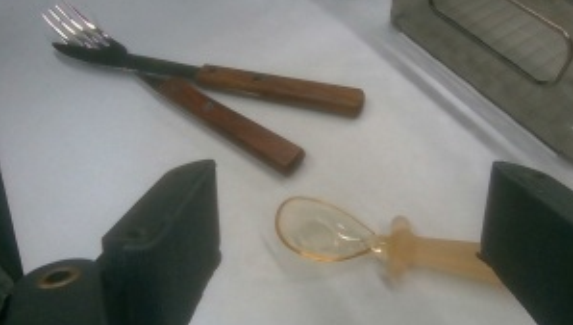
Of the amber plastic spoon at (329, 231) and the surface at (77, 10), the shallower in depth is the amber plastic spoon at (329, 231).
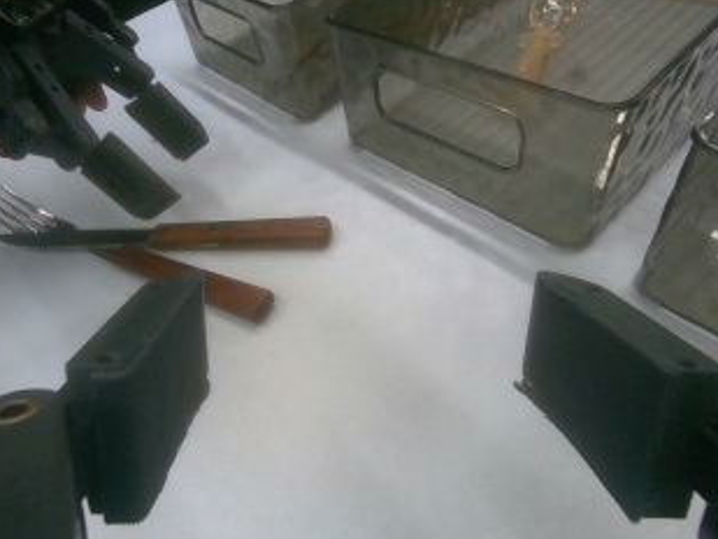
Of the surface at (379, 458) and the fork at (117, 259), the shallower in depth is the surface at (379, 458).
